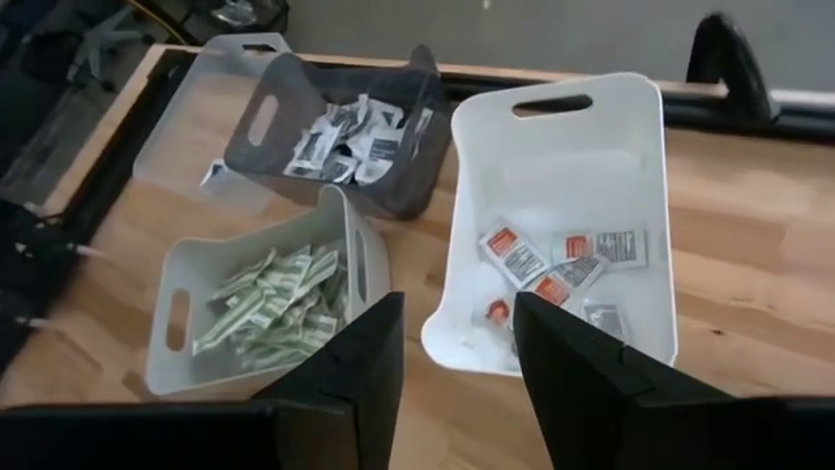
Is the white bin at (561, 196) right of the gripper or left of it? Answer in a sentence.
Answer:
In this image, the white bin at (561, 196) sits on the gripper's right.
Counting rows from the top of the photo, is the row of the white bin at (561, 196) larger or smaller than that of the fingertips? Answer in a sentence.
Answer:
The row number is smaller for the white bin at (561, 196).
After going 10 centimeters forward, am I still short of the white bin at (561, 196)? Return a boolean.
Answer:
true
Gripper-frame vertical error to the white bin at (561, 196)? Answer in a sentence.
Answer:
In the tool frame, the vertical correction needed to align with the white bin at (561, 196) is 3.4 centimeters down.
